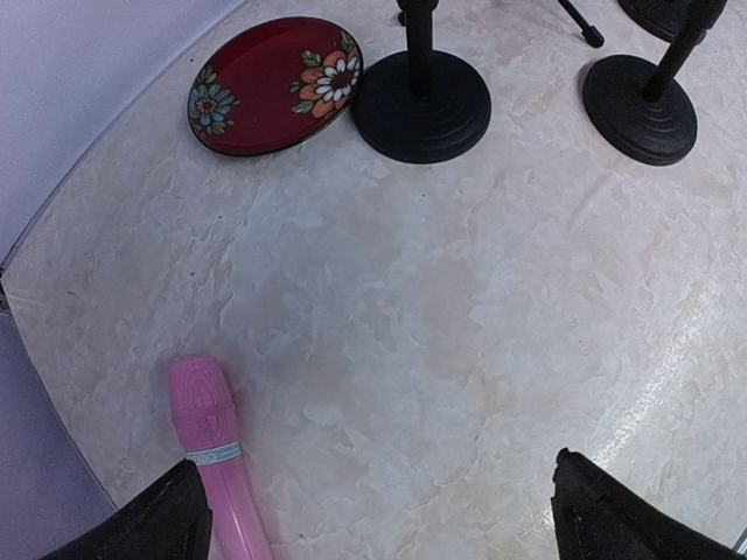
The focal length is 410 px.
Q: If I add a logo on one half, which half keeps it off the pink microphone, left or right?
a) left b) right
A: b
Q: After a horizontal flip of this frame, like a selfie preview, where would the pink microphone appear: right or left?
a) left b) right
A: b
